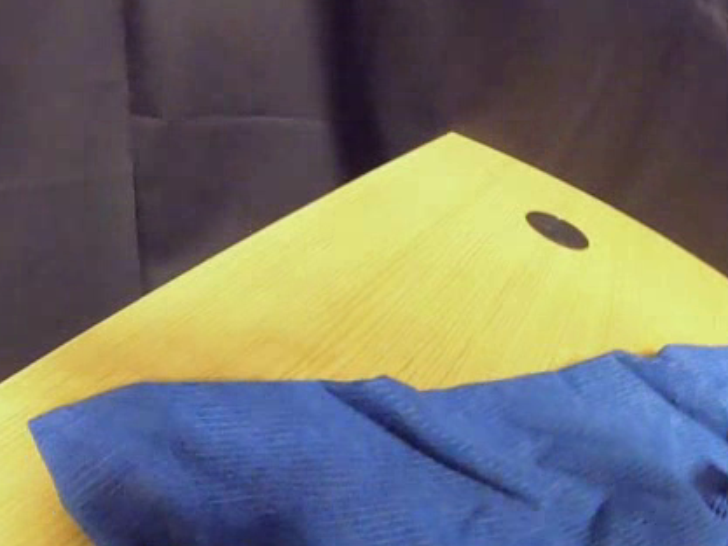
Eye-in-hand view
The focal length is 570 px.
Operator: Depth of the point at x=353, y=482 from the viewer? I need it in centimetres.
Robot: Somewhere near 16.2 centimetres.
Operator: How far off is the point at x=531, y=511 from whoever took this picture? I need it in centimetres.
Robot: Approximately 17.2 centimetres.
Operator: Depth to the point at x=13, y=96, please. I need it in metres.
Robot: Approximately 0.386 metres.
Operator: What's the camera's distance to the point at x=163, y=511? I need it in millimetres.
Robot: Roughly 136 millimetres from the viewpoint.
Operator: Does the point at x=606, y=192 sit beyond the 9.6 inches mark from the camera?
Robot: yes
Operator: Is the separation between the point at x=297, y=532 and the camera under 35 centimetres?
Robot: yes
